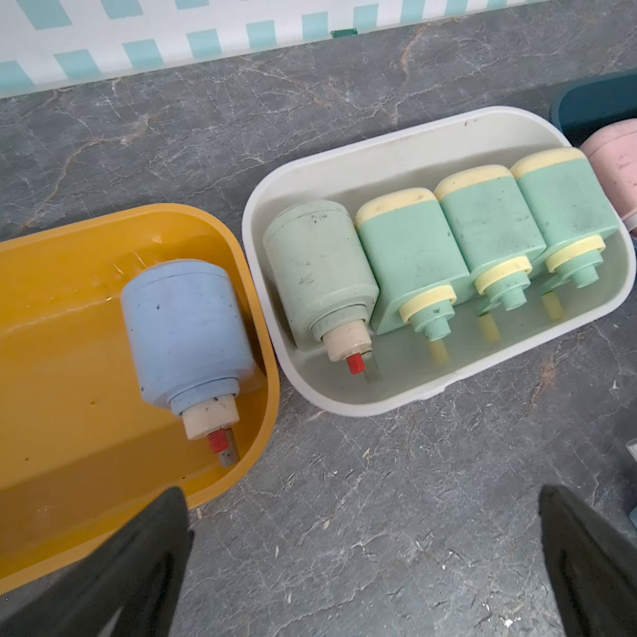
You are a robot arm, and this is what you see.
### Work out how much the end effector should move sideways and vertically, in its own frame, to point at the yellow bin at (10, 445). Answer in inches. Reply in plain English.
Aligning the claw with the yellow bin at (10, 445) in the gripper's frame takes 8.7 inches left and 3.4 inches down.

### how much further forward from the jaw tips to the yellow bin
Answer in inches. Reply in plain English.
Moving straight along its axis, the tool tip reaches the level of the yellow bin after 4.0 inches.

